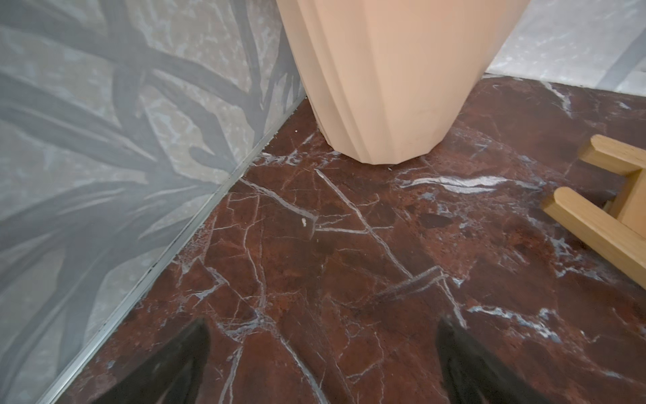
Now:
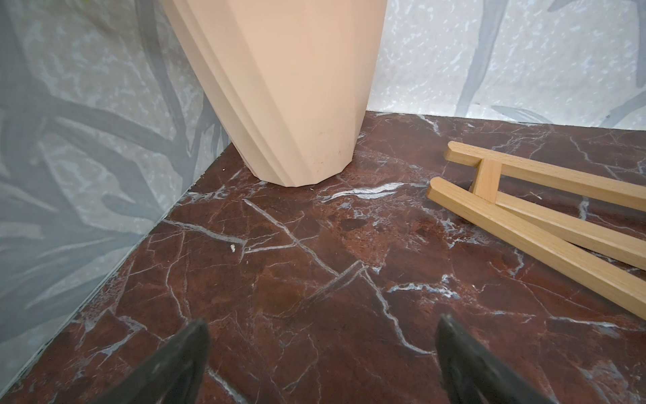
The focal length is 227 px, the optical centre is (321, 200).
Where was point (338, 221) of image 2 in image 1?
[418, 213]
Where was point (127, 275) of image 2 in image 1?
[211, 229]
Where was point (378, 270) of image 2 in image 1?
[459, 282]
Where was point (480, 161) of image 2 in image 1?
[639, 171]
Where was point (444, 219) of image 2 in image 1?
[557, 238]
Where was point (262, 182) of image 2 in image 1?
[336, 152]
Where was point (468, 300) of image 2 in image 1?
[571, 347]
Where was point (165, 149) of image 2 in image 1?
[241, 102]
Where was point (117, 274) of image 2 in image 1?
[203, 226]
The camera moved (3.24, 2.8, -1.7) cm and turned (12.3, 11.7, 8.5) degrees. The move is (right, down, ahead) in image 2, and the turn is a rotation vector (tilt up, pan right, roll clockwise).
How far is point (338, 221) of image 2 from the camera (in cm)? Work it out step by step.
Match in image 1: (418, 213)
Lens distortion: small
With the camera's turn undone = (418, 213) rotated by (-12.3, -11.7, -8.5) degrees = (373, 250)
Disparity in x = 373 − 338 = 35 px
Pixels from centre = 373 − 321 = 52 px
Depth = (focal length × move right − pixels from centre × move ahead) ÷ disparity = (227 × 3.24 − 52 × (-1.7)) ÷ 35 = (735.48 − (-88.4)) ÷ 35 = 823.88 ÷ 35 = 23.5 cm
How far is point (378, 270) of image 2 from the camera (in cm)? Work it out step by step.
Match in image 1: (459, 282)
Lens distortion: small
With the camera's turn undone = (459, 282) rotated by (-12.3, -11.7, -8.5) degrees = (425, 311)
Disparity in x = 425 − 378 = 47 px
Pixels from centre = 425 − 321 = 104 px
Depth = (focal length × move right − pixels from centre × move ahead) ÷ disparity = (227 × 3.24 − 104 × (-1.7)) ÷ 47 = (735.48 − (-176.8)) ÷ 47 = 912.28 ÷ 47 = 19.4 cm
